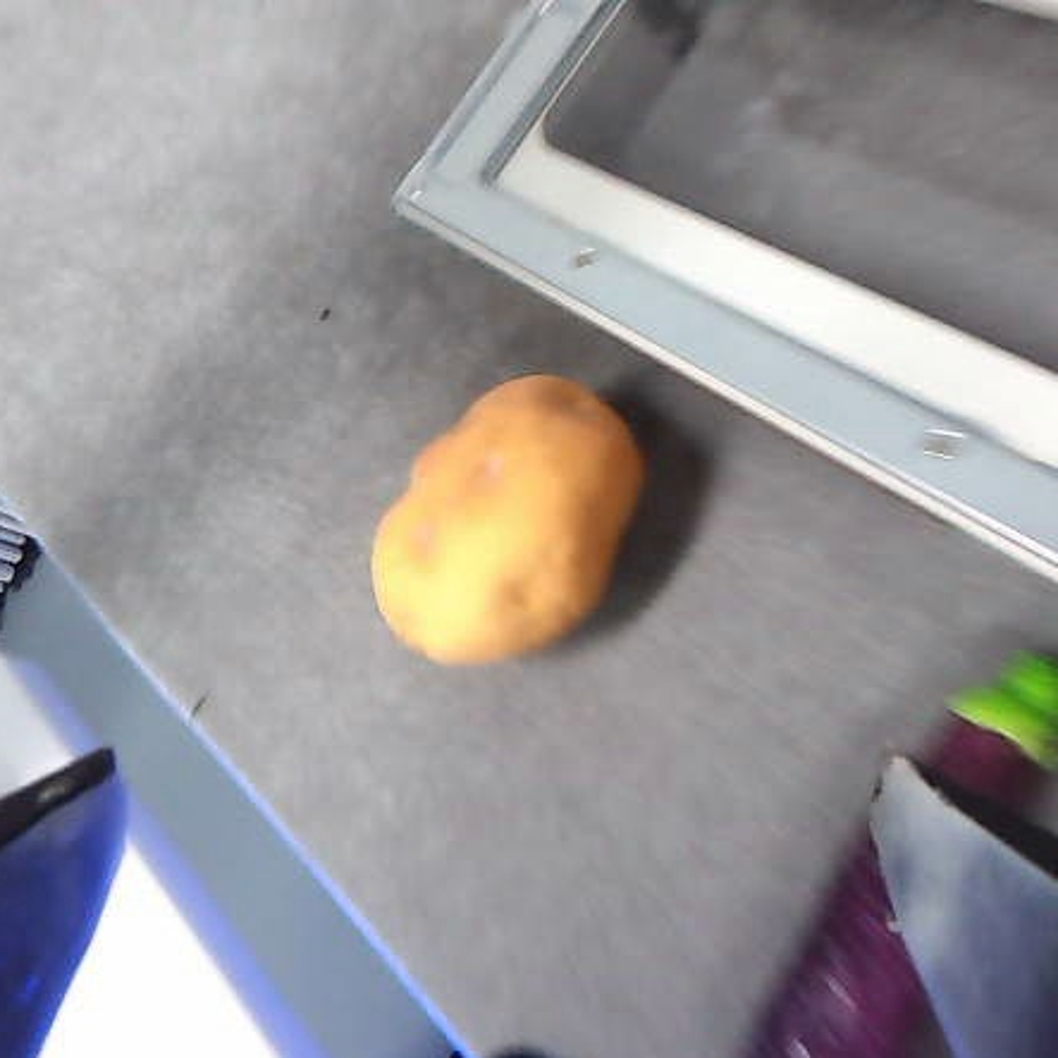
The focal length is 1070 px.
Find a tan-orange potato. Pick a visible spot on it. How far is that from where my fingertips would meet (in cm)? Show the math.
Where the fingertips would meet: at (502, 777), depth ≈ 13.4 cm
Tan-orange potato: at (497, 543), depth ≈ 30.2 cm
Ahead = object depth - fingertip depth = 30.2 - 13.4 = 16.8 cm
Right of the fingertips ≈ -0.2 cm
Down from the fingertips ≈ -3.3 cm
Straight-line distance = sqrt(ahead^2 + right^2 + down^2) = sqrt(16.8^2 + (-0.2)^2 + (-3.3)^2) = 17.1 cm
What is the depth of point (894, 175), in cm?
32.6
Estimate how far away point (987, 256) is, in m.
0.306
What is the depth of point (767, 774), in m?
0.293
